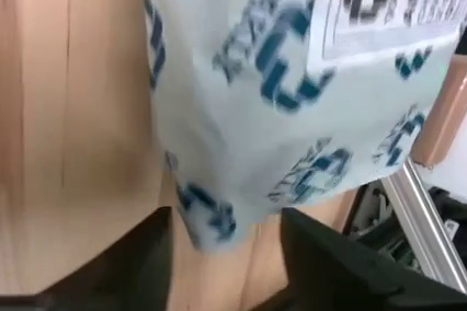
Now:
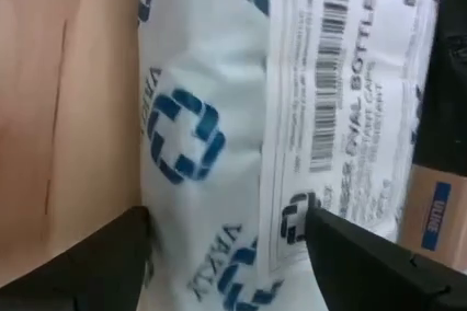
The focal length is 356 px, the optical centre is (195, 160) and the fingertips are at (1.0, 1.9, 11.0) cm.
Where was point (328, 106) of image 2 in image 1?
out of view
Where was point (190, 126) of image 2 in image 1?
out of view
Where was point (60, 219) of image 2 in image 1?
out of view
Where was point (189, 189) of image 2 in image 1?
out of view
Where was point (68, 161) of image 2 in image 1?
out of view
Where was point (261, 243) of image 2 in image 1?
[318, 9]
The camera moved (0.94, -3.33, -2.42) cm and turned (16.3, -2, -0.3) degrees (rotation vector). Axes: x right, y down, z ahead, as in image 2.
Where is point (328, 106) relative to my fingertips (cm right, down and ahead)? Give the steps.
In image 1: out of view, so can't triangulate
Estimated depth ≈ 10.4 cm
Right of the camera = (x - centre x) · depth / focal length = (328 - 195) · 10.4 / 356 = 3.9 cm
Down from the camera = (y - centre y) · depth / focal length = (106 - 160) · 10.4 / 356 = -1.6 cm
Offset = (right, down, depth) - fingertips = (3.9, -1.6, 10.4) - (1.0, 1.9, 11.0) = (2.9, -3.5, -0.6) cm
Between the fingers? no
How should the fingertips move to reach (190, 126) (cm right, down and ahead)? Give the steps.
In image 1: out of view, so can't triangulate
Estimated depth ≈ 9.0 cm
Right of the camera = (x - centre x) · depth / focal length = (190 - 195) · 9.0 / 356 = -0.1 cm
Down from the camera = (y - centre y) · depth / focal length = (126 - 160) · 9.0 / 356 = -0.9 cm
Offset = (right, down, depth) - fingertips = (-0.1, -0.9, 9.0) - (1.0, 1.9, 11.0) = (-1.1, -2.8, -2.0) cm
Between the fingers? no
